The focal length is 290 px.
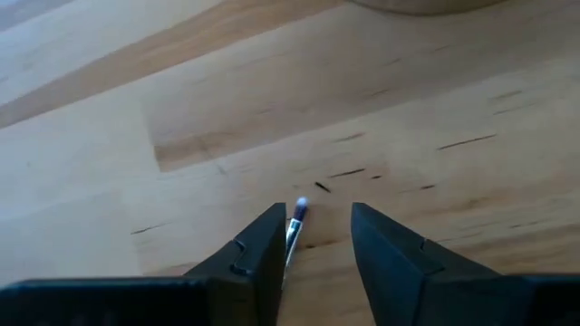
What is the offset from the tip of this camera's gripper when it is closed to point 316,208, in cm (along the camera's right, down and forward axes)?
(-0.3, -0.1, 0.9)

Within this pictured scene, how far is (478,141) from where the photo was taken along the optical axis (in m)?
0.11

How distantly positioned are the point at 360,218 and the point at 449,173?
1.66 inches

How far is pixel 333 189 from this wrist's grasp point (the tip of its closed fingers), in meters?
0.01

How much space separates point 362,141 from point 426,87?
31 mm

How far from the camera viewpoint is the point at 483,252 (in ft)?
0.36

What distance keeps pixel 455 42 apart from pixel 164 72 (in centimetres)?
11.7

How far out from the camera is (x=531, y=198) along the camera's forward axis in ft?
0.34

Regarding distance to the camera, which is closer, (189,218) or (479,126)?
(479,126)

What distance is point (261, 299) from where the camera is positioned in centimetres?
6.3

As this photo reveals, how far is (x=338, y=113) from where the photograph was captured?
0.12 m

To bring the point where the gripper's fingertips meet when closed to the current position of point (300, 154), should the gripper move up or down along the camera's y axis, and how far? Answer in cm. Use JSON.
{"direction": "up", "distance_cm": 2.2}

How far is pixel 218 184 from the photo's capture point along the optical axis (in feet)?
0.41

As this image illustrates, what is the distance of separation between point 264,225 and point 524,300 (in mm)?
60

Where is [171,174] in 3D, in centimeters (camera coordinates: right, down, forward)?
(-5.5, 0.4, 12.8)

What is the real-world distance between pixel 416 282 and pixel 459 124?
70 millimetres

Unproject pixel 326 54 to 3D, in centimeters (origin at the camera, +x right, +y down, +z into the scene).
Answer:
(1.2, -4.3, 11.5)

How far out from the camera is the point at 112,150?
13.3 cm

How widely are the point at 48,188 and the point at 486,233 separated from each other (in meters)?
0.19

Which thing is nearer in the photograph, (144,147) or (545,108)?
(545,108)

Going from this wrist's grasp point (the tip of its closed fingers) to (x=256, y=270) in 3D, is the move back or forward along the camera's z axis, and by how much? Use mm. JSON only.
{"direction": "back", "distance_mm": 50}

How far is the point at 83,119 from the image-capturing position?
13.5cm

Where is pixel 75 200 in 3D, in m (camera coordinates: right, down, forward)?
(-0.105, 0.017, 0.138)

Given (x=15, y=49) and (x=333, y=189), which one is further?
(x=15, y=49)

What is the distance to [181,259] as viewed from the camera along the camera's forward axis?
13.0 cm
